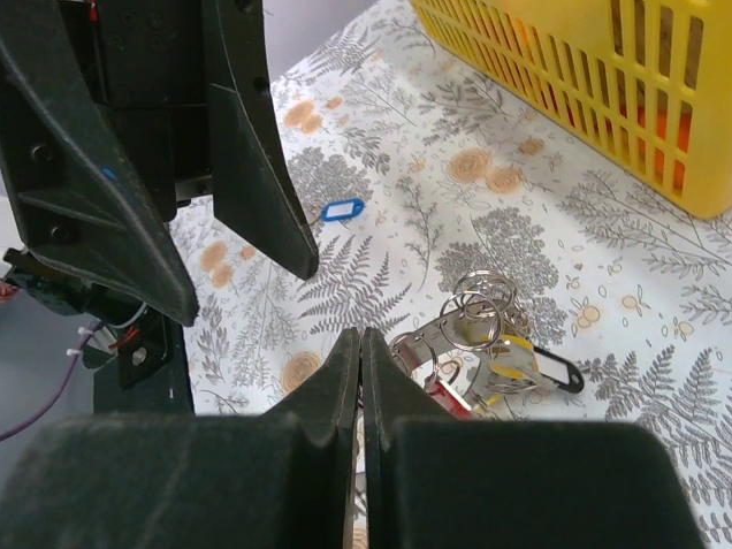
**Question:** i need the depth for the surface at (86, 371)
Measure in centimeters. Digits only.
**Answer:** 53.2

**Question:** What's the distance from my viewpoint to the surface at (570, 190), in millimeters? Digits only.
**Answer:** 351

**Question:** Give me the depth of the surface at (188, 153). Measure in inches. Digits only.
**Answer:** 8.1

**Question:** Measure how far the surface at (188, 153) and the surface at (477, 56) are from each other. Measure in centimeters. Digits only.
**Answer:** 33.8

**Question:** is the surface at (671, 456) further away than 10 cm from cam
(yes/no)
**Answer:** yes

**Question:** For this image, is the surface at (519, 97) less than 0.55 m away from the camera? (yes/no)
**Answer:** yes

